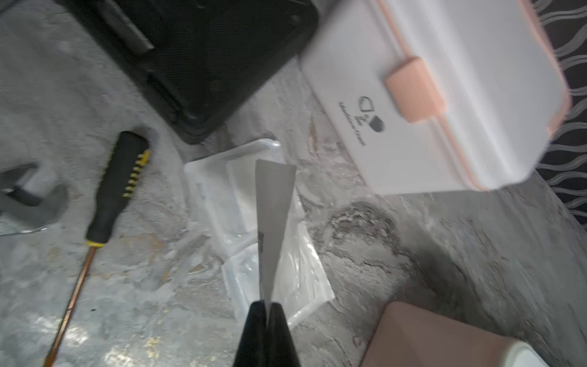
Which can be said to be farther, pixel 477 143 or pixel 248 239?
pixel 248 239

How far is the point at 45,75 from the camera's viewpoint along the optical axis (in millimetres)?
200

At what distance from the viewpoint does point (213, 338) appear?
0.23 metres

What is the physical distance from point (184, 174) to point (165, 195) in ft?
0.09

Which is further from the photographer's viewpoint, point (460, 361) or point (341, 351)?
point (341, 351)

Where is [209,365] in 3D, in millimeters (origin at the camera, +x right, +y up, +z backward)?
(-81, -163, -226)

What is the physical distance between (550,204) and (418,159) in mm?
526

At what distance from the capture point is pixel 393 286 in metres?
0.34

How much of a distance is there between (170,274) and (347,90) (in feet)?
0.83

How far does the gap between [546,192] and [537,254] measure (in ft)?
0.44

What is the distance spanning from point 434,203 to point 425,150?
0.642ft

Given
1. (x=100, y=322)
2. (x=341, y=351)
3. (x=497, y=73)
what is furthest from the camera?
(x=341, y=351)

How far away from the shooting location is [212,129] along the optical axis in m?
0.21

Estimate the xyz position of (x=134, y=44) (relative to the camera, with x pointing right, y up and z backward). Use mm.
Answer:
(-152, 124, -216)

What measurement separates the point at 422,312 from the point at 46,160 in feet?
1.34

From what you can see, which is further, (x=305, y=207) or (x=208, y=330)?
(x=305, y=207)

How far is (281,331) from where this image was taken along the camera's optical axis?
0.252 feet

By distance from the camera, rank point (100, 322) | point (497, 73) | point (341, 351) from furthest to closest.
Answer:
point (341, 351), point (497, 73), point (100, 322)

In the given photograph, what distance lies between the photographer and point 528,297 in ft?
1.60

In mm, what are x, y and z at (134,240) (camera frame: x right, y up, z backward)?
(-145, -49, -207)

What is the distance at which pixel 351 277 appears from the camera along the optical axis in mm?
315

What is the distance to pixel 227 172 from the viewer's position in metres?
0.26

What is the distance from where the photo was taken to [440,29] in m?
0.19
